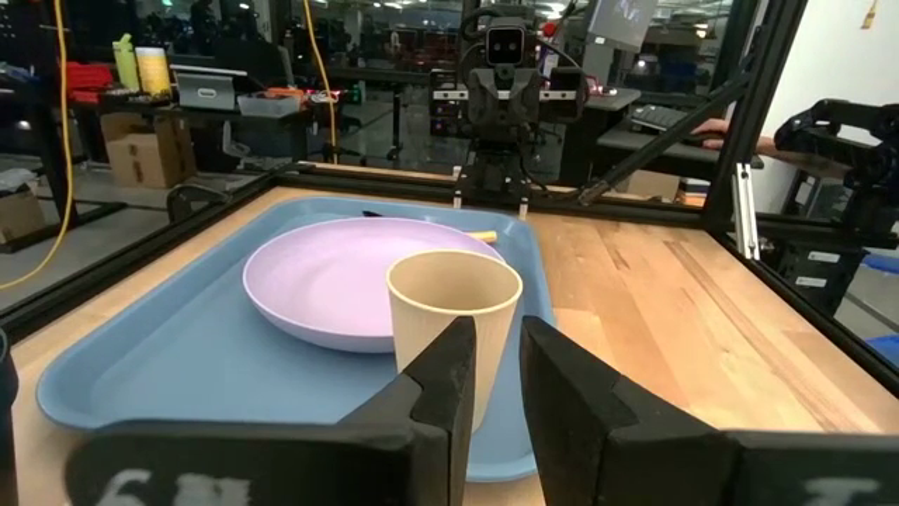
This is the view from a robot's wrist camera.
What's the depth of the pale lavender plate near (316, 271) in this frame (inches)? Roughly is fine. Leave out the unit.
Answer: 20
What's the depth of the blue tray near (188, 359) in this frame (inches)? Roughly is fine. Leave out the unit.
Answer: 14
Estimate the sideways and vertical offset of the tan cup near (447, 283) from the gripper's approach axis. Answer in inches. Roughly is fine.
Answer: 1 to the left; 3 down
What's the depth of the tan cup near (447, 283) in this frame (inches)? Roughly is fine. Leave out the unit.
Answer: 13
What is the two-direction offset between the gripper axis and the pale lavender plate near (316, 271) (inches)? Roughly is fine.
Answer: 6 to the left; 5 down
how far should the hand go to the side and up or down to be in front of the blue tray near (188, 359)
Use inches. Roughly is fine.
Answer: 9 to the left; 6 down
